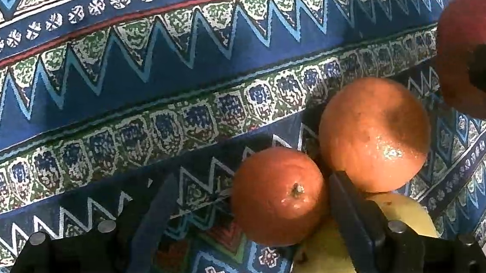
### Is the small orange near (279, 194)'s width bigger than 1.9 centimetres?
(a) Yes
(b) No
(a) Yes

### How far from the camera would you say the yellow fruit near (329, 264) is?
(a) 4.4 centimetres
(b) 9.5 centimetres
(b) 9.5 centimetres

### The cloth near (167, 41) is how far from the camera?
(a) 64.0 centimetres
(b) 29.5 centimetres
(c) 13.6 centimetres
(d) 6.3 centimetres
(c) 13.6 centimetres

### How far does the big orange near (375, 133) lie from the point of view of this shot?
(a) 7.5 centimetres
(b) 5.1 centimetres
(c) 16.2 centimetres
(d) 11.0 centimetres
(d) 11.0 centimetres

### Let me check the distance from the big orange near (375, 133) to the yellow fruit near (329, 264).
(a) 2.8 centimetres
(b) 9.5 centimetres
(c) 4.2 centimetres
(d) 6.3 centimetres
(d) 6.3 centimetres

